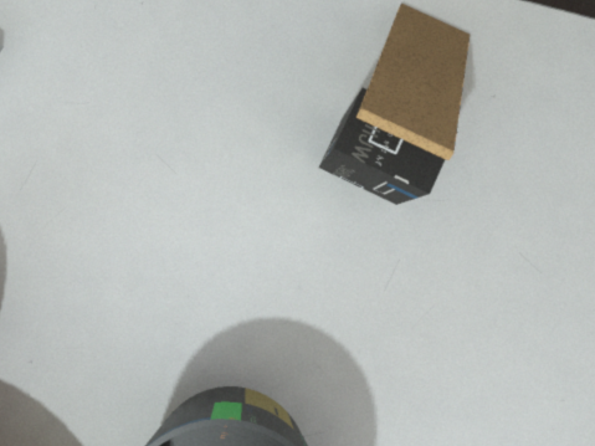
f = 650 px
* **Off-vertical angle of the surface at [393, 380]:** 90°
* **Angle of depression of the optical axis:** 85°
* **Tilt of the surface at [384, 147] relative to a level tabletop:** 0°
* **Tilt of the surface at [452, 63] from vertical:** 46°
